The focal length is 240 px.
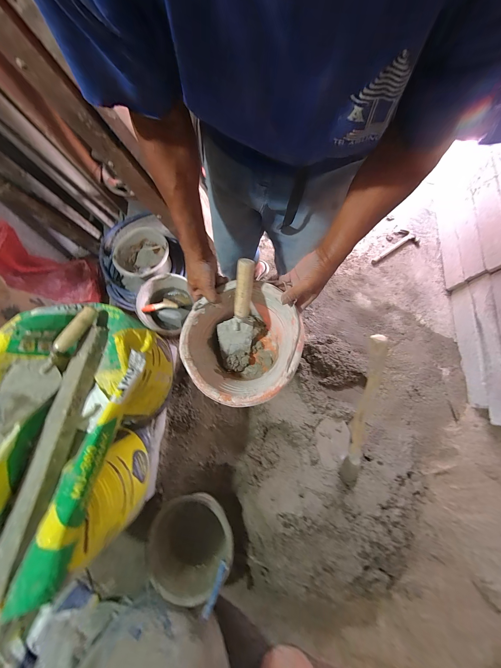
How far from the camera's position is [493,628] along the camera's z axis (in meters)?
0.705

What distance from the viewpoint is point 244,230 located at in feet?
1.984

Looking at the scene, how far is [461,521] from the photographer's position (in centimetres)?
85.2

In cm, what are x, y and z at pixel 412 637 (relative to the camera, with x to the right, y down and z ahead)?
(54.2, 101.8, 79.1)

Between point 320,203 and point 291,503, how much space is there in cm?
94.1

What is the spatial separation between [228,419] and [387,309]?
90.8cm

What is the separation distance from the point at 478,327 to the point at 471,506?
69.8 cm

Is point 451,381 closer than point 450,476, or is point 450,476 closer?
point 450,476

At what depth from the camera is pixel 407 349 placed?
3.663 feet

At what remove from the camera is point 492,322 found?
0.935 m

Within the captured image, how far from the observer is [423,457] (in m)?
0.990

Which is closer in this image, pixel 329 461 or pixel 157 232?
pixel 329 461

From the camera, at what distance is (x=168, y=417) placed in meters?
1.018

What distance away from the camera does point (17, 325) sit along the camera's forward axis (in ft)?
1.620

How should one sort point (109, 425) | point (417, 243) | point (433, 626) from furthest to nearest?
point (417, 243) > point (433, 626) > point (109, 425)

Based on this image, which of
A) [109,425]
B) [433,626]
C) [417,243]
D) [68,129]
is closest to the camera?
[109,425]

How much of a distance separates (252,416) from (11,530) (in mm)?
718

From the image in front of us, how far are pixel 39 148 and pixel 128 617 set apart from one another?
1.597 metres

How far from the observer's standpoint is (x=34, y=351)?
526 millimetres

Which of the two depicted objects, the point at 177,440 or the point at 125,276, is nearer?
the point at 177,440

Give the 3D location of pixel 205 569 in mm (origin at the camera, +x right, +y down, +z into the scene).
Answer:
(-151, 785, 787)

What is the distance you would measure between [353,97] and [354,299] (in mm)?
1032

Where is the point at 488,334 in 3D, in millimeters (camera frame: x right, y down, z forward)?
(961, 3, 953)
